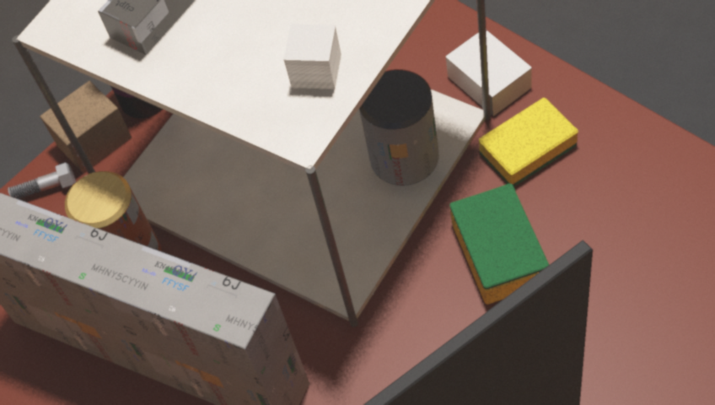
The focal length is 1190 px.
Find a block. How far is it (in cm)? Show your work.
Position in the image: (313, 56)
Opposite edges: (311, 87), (313, 24)
Apparent span = sqrt((313 - 311)^2 + (87 - 24)^2) = 63 px
Physical span: about 5.2 cm
Distance = focal length * physical span / apparent span = 1190 * 5.2 / 63 = 98.2 cm
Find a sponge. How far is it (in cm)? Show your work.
Position in the image: (497, 241)
Opposite edges: (466, 255), (532, 227)
Apparent span = sqrt((532 - 466)^2 + (255 - 227)^2) = 72 px
Physical span: about 7.1 cm
Distance = focal length * physical span / apparent span = 1190 * 7.1 / 72 = 117.3 cm
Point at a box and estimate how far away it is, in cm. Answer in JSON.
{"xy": [88, 125], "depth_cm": 128.9}
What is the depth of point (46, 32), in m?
1.07
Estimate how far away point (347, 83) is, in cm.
99.5
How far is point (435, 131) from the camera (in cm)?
122.1
